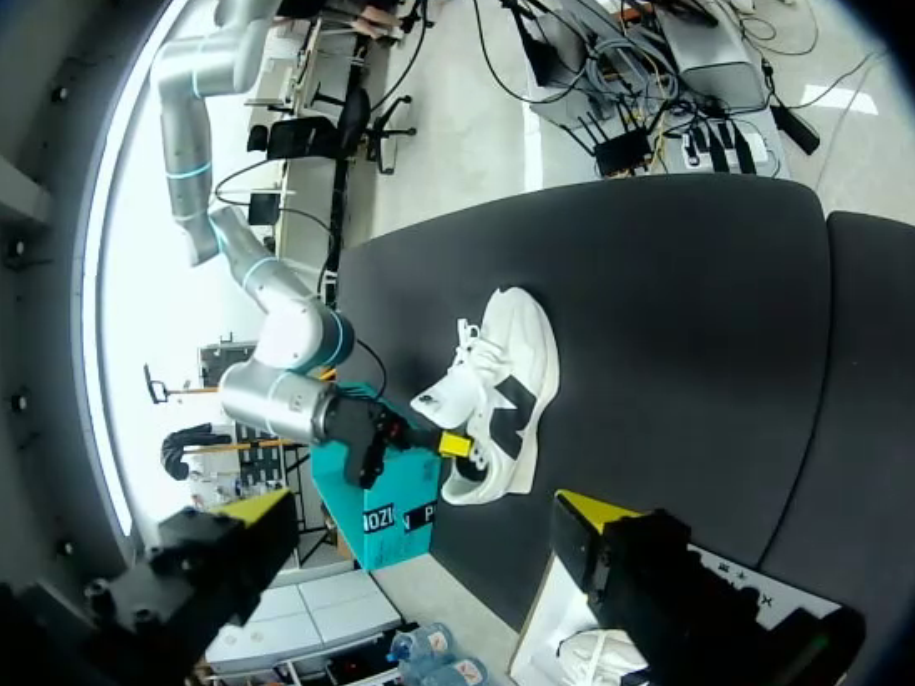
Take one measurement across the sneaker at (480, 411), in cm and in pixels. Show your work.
Physical span ≈ 28.5 cm
Edges: (456, 504), (513, 288)
Apparent span = √((513 - 456)² + (504 - 288)²) = 223 px
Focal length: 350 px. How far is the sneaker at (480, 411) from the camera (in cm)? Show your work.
Distance = focal length · physical span / apparent span = 350 · 28.5 / 223 = 44.7 cm
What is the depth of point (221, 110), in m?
2.250
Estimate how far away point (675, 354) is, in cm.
28.4
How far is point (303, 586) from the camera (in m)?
2.908
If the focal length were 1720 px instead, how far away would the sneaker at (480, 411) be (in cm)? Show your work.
Distance = focal length · physical span / apparent span = 1720 · 28.5 / 223 = 219.8 cm
